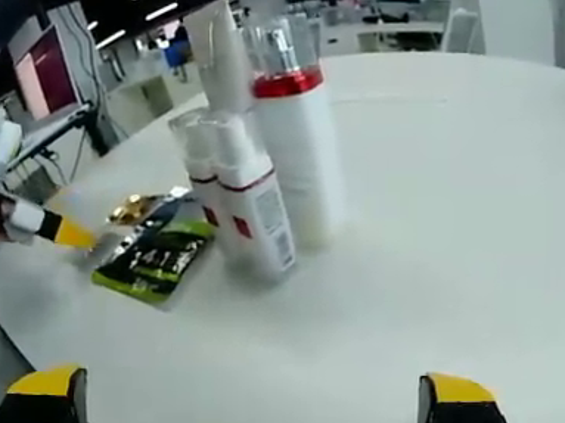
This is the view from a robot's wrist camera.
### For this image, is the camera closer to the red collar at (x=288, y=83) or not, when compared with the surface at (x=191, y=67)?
yep

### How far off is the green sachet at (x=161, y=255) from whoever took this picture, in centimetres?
27.0 centimetres

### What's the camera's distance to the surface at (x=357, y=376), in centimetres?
15.0 centimetres

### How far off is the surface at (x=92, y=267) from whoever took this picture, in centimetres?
28.8 centimetres

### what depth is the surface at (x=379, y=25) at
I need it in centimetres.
230.9 centimetres

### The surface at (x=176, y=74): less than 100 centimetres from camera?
nope

